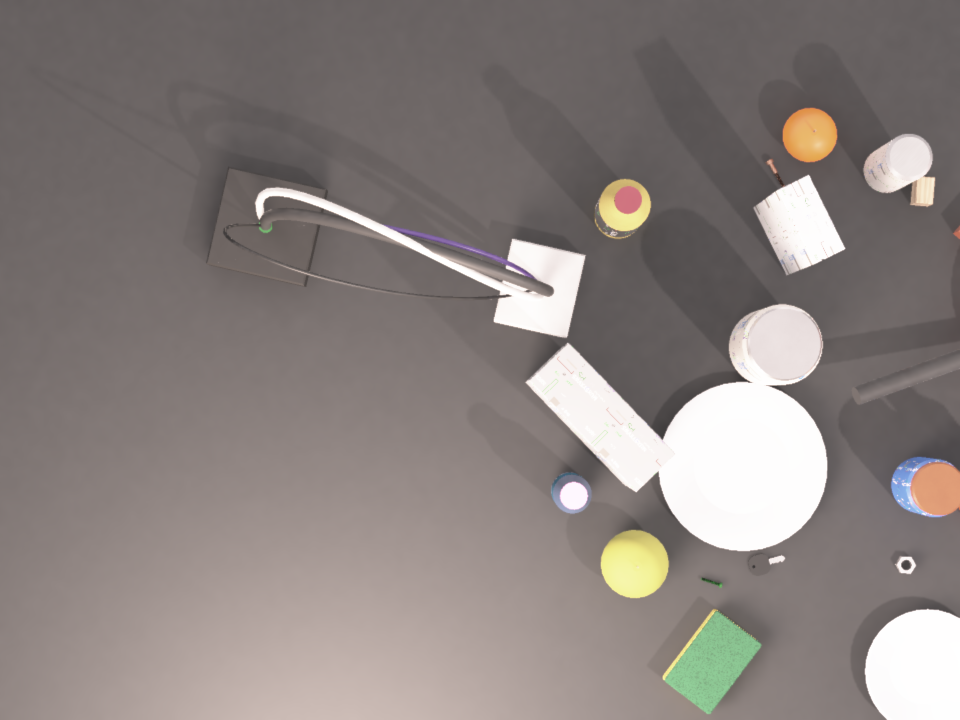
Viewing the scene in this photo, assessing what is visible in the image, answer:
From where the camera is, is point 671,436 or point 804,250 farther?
point 671,436

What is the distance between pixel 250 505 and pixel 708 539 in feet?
1.785

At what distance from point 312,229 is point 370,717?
1.909ft

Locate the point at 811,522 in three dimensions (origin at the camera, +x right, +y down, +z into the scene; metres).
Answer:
(0.394, 0.193, 2.282)

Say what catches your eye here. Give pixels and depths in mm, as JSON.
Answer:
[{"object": "plate", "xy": [916, 667], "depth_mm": 2274}, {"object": "block", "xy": [923, 191], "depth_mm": 2261}]

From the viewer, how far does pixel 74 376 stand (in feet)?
7.512

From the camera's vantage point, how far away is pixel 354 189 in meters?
2.293

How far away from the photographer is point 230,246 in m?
2.260

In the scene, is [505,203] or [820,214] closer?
[820,214]

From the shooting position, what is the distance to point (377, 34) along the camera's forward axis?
2296 millimetres

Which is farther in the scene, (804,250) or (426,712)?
(426,712)

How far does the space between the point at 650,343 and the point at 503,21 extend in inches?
16.65

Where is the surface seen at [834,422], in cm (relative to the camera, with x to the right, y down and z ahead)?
(42.1, 7.4, 228.4)

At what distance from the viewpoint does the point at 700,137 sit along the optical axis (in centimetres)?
229.2

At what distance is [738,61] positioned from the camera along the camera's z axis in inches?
90.30

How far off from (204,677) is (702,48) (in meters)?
0.955

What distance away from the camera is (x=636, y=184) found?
2163 mm

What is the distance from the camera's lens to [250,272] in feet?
7.413
